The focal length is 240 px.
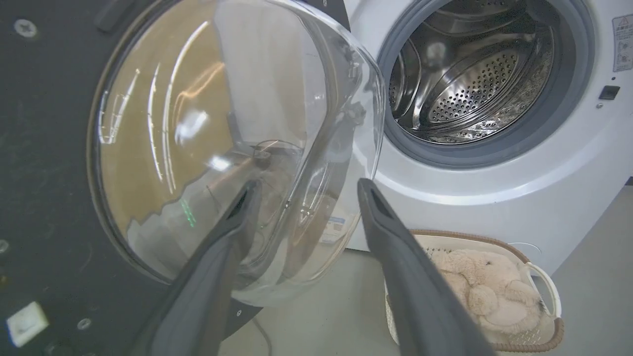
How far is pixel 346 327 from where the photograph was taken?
1.820ft

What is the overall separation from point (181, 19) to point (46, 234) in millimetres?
154

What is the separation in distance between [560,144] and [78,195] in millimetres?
657

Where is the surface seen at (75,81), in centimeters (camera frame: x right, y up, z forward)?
(-13.1, 4.9, 12.6)

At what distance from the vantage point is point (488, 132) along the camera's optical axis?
19.91 inches

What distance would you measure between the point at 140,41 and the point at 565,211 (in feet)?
2.360

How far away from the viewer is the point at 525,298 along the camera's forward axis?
43.3 centimetres

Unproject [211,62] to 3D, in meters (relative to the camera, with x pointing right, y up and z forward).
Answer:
(-0.074, 0.077, 0.171)

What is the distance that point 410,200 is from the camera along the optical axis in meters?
0.552

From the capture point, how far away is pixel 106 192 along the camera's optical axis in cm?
15.1

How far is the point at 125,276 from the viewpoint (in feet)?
0.564

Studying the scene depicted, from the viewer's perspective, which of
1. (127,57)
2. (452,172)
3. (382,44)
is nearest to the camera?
(127,57)

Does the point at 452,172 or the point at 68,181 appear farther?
the point at 452,172

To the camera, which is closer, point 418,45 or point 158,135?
point 158,135

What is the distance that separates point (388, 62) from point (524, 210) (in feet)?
1.379

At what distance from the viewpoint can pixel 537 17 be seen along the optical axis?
367 millimetres

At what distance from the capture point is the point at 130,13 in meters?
0.138

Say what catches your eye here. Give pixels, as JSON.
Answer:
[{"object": "washing machine door", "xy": [44, 148]}]
